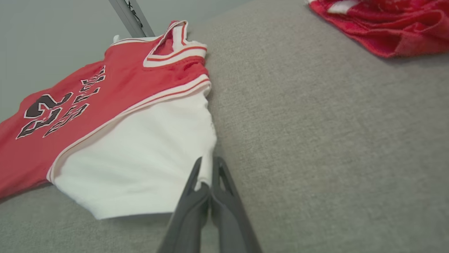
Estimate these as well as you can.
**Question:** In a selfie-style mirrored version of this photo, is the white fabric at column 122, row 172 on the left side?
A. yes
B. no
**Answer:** B

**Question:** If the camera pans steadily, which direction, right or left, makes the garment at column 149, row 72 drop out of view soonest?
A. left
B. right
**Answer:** B

